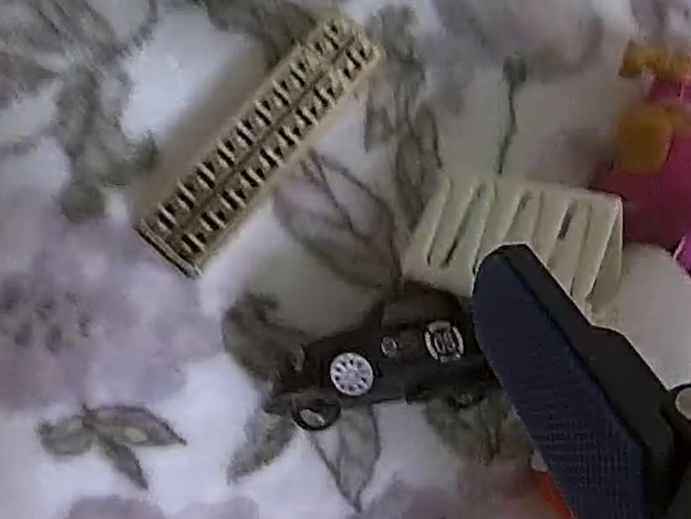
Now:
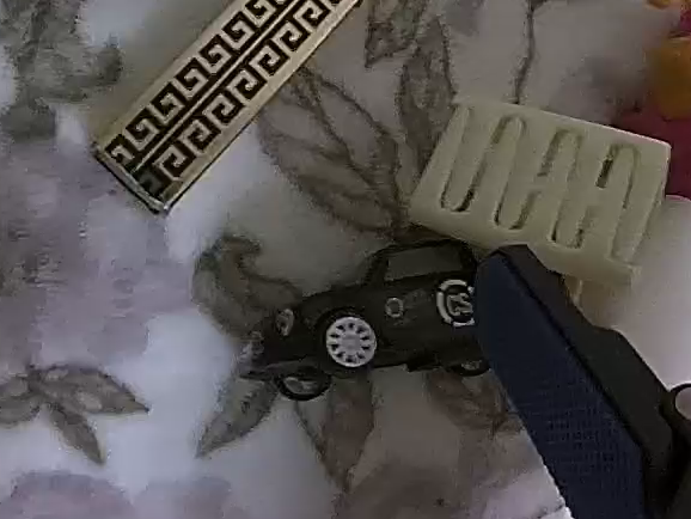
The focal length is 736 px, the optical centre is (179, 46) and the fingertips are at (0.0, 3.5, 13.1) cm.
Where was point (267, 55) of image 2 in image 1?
[277, 142]
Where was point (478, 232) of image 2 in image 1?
[458, 283]
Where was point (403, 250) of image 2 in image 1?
[397, 300]
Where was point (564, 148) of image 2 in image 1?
[529, 209]
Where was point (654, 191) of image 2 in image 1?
[606, 243]
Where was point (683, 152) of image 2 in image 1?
[647, 205]
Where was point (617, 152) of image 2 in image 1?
[575, 210]
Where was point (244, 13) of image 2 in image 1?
[258, 107]
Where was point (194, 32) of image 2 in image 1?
[217, 125]
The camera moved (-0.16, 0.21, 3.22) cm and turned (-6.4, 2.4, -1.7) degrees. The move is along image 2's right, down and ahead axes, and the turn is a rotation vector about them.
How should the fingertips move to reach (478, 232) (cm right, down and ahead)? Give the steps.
Match in image 1: (458, 283)
Lens distortion: significant, but it mostly cancels in the depth
Corrected for the turn = (458, 283) rotated by (6.4, -2.4, 1.7) degrees = (410, 200)
Parallax in x = 410 - 478 = -68 px
Pixels from centre = 410 - 179 = 231 px
Depth = (focal length × move right - pixels from centre × move ahead) / parallax = (736 × (-0.16) - 231 × 3.22) / (-68) = (-117.76 - 743.82) / (-68) = -861.58 / (-68) = 12.7 cm
Right of the camera ≈ 5.6 cm
Down from the camera ≈ 3.5 cm
Offset = (right, down, depth) - fingertips = (5.6, 3.5, 12.7) - (0.0, 3.5, 13.1) = (5.6, 0.0, -0.4) cm
Would the fingertips close on that exact spot? no
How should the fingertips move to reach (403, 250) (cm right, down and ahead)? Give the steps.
Match in image 1: (397, 300)
Lens distortion: too large to triangulate
Depth ≈ 13.9 cm
Right of the camera ≈ 4.5 cm
Down from the camera ≈ 4.1 cm
Offset = (right, down, depth) - fingertips = (4.5, 4.1, 13.9) - (0.0, 3.5, 13.1) = (4.5, 0.6, 0.8) cm
Would the fingertips close on that exact spot? maybe
